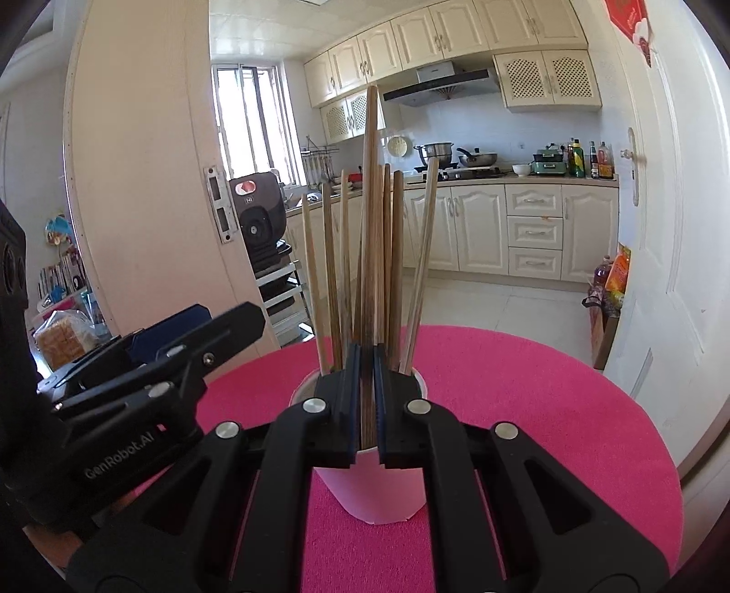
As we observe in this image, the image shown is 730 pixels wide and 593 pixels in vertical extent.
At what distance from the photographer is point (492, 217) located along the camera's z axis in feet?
5.931

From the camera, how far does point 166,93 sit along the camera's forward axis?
30.7cm

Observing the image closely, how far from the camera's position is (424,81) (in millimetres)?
1738

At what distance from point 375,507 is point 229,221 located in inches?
18.95

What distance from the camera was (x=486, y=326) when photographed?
153.2 cm

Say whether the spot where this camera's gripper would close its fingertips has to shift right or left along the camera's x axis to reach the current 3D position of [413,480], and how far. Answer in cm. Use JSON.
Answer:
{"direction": "right", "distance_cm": 2.7}

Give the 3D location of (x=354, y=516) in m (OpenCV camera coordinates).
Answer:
(-0.009, 0.175, 0.156)

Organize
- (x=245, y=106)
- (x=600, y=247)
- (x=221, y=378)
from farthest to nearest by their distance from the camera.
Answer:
(x=245, y=106) > (x=600, y=247) > (x=221, y=378)

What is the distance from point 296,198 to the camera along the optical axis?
2.478 meters

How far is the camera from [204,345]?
0.094 m

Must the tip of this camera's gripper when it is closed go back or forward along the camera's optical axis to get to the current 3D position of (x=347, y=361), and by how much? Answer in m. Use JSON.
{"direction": "back", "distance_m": 0.025}

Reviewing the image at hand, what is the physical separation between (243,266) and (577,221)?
6.158 feet

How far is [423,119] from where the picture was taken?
221.4 centimetres

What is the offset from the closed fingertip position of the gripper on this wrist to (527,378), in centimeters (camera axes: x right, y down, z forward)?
(16.9, 6.6, 12.1)

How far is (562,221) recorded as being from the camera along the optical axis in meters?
1.482

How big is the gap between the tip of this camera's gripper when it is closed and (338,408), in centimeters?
4.9

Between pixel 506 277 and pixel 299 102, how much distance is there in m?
2.496

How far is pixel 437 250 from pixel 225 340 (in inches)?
86.94

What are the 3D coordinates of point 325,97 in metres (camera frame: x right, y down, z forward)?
(-0.410, -1.834, 2.345)

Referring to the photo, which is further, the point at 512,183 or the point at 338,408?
the point at 512,183

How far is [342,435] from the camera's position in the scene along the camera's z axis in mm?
71

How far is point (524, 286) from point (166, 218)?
208.8 cm

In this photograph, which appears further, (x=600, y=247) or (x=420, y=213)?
(x=420, y=213)

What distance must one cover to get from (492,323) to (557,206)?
88.2 centimetres

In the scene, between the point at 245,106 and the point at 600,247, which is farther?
the point at 245,106

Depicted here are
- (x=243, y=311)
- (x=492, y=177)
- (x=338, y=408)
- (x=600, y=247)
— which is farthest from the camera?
(x=492, y=177)

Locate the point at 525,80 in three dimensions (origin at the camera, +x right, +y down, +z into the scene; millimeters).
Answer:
(1128, -1429, 1369)
